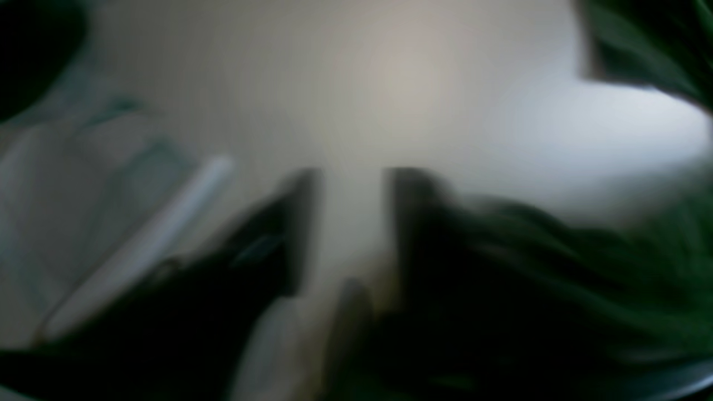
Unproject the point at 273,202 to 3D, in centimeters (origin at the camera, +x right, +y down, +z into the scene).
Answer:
(-4.9, -0.1, 16.8)

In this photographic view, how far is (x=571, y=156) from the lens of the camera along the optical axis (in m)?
0.179

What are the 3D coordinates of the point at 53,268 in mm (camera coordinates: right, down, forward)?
(-163, 34, 157)

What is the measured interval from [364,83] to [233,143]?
8.5 centimetres

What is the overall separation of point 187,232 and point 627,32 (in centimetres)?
29.8

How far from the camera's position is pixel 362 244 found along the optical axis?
166 mm

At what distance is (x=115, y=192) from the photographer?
0.539 ft

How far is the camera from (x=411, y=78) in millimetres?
185

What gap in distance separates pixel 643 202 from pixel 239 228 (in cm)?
23.2

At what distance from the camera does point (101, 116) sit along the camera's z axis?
171 mm

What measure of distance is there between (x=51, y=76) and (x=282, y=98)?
13.3 cm

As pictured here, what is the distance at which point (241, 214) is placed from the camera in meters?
0.167

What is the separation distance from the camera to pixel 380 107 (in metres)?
0.181

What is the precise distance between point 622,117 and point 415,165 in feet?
0.440

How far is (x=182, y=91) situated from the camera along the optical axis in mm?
177

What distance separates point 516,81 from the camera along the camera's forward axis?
7.37 inches

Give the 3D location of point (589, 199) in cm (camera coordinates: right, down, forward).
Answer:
(13.2, -0.3, 17.4)

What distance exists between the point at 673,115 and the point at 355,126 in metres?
0.199
